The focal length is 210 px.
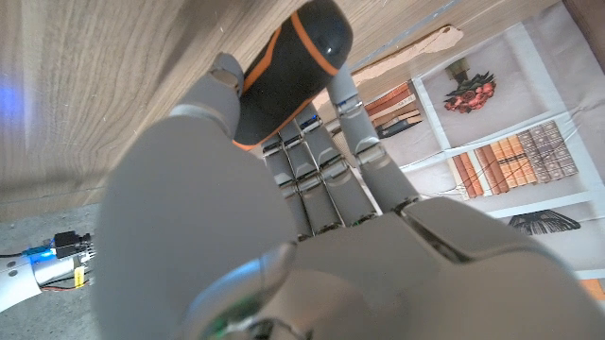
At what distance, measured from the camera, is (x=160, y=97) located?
262mm

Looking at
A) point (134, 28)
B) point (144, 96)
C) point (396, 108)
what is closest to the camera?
point (134, 28)

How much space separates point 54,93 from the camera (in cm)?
19.9

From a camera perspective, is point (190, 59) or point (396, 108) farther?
point (396, 108)

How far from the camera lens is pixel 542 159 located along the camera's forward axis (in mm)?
427

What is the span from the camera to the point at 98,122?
26.7cm

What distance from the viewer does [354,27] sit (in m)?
0.258

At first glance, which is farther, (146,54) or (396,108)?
(396,108)

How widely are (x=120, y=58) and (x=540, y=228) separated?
744 millimetres

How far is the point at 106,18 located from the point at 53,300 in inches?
32.10

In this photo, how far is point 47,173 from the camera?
359 mm

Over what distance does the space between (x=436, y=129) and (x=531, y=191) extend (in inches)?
8.51

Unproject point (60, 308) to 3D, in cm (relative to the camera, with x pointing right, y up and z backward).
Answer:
(-66.9, -34.4, -59.1)

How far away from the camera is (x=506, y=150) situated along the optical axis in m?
0.457

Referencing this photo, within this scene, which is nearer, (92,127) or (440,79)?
(92,127)

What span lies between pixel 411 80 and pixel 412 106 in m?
0.059

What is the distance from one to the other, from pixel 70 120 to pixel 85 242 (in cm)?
20.0

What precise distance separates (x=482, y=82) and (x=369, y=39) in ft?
1.150

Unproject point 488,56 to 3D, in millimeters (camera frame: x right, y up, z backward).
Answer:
(410, 236, -452)

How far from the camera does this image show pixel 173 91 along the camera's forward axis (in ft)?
0.845

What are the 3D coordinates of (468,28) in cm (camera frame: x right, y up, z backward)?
(29.9, 23.6, -36.8)

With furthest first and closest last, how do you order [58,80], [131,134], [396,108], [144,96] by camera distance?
[396,108] → [131,134] → [144,96] → [58,80]

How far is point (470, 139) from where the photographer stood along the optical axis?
19.29 inches
